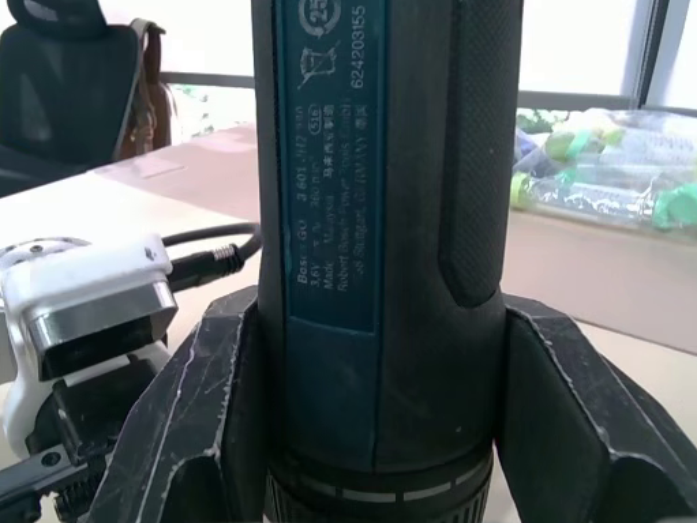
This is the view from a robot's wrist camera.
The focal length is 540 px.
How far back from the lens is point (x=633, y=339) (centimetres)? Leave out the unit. 34.8
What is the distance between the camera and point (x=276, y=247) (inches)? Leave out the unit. 2.8
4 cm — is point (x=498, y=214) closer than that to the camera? nope
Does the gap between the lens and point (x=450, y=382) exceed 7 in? nope
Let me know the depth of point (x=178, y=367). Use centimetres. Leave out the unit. 6.9
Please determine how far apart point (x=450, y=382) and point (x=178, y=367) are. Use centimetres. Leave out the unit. 3.7
